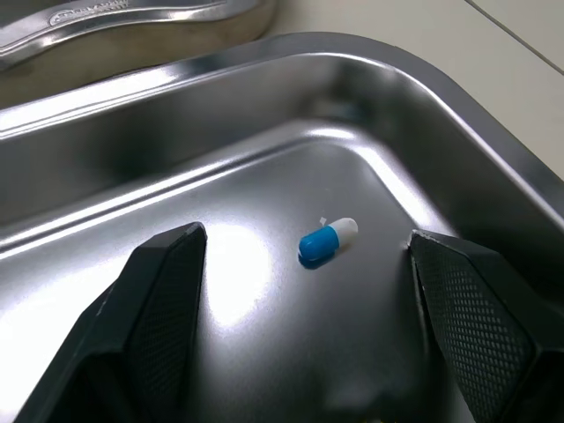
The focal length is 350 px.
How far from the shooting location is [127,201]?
10.6cm

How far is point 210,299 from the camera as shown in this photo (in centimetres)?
9.5

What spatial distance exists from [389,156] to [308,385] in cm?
7.6

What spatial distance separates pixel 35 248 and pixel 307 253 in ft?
0.257

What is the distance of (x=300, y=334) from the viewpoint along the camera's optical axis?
0.091 meters

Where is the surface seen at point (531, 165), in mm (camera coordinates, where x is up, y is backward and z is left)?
(13, -89, -67)

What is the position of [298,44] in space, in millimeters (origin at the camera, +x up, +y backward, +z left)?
(56, -112, -6)

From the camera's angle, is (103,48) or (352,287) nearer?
(352,287)

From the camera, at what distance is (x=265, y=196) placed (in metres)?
0.111

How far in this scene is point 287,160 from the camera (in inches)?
4.61

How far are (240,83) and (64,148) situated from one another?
0.054m

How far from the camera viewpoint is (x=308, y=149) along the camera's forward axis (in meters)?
0.119

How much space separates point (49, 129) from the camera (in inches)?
3.63

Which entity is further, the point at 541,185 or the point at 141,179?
the point at 141,179

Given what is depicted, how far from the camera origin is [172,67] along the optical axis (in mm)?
103

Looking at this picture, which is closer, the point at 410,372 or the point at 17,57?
the point at 410,372

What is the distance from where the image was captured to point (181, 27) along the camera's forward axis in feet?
0.396

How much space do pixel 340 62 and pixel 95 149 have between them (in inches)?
3.12

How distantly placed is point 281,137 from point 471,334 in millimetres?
80

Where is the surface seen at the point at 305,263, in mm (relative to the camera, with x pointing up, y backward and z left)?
(-14, -101, -7)

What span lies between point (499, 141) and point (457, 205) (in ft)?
0.069
